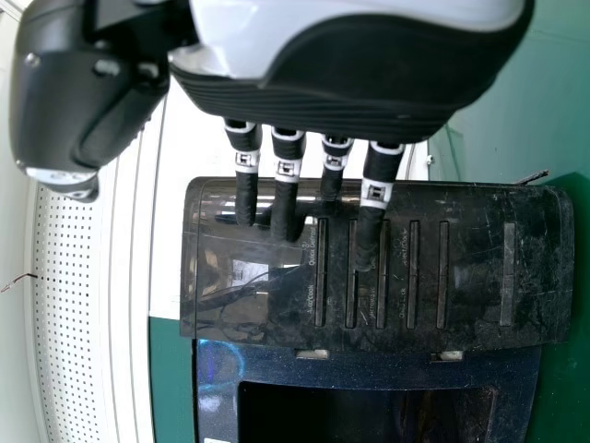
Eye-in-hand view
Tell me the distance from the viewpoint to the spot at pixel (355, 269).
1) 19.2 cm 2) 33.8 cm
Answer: 1)
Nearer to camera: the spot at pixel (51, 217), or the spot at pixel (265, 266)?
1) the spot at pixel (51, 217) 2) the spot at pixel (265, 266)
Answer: 2)
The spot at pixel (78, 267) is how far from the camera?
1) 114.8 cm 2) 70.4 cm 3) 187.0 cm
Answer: 2)
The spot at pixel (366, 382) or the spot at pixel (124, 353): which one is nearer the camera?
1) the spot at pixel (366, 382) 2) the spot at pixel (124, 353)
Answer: 1)
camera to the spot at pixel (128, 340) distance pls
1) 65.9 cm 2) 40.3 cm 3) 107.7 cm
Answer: 1)
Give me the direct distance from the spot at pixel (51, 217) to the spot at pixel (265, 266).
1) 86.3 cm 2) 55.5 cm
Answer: 1)
